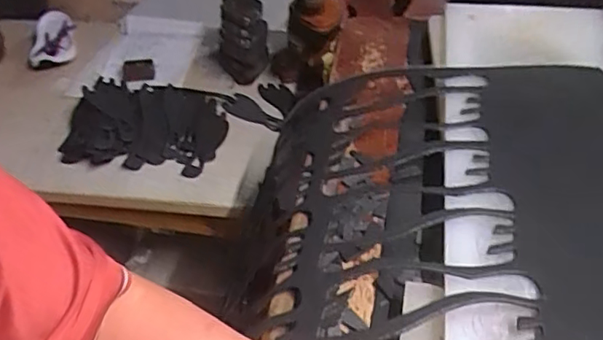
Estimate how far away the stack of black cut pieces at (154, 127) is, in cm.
113.3
